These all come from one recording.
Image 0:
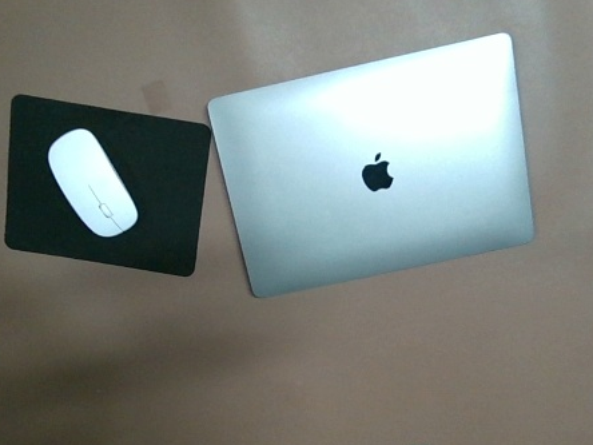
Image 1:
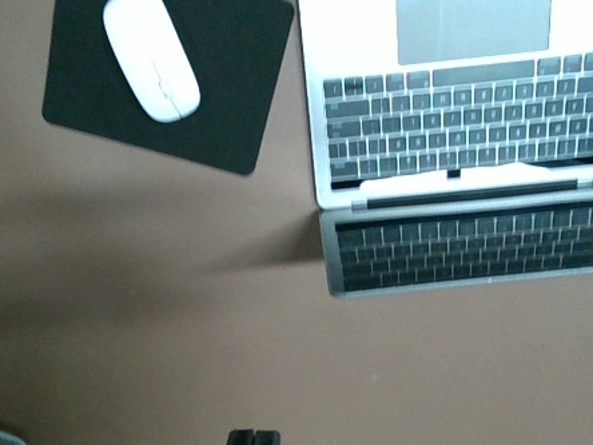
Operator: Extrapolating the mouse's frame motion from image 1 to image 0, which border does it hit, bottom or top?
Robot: Bottom
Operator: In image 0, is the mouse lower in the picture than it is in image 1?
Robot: Yes
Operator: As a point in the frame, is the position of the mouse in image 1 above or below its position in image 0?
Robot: Above
